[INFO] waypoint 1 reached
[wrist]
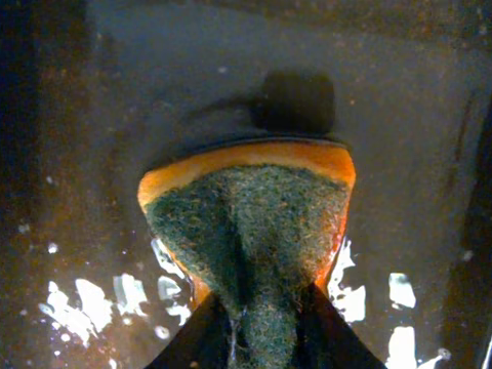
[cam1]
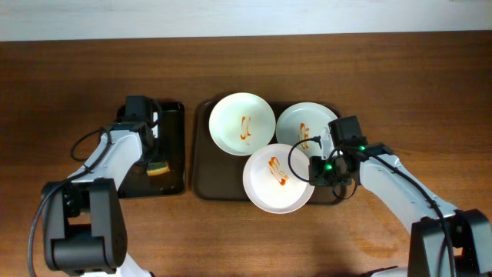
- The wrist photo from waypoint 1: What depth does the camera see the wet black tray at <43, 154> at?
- 4.2 inches
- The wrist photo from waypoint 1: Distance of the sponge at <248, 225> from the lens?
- 3.2 inches
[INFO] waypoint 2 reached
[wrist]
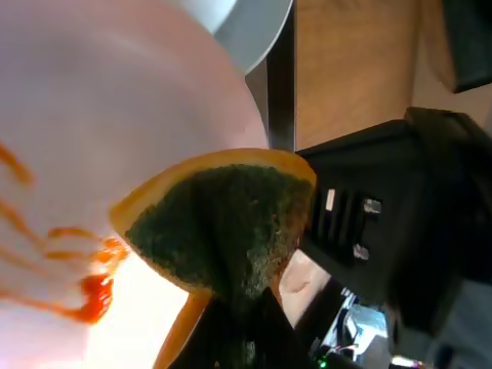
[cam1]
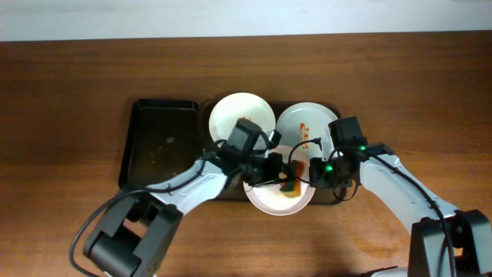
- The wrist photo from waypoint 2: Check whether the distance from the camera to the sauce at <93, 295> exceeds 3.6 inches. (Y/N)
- Y
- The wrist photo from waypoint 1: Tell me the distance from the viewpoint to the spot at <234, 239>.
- 3.2 inches
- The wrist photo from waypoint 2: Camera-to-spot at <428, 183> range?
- 4.6 inches
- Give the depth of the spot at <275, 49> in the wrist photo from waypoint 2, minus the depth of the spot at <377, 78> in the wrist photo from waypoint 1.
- 5.4 inches
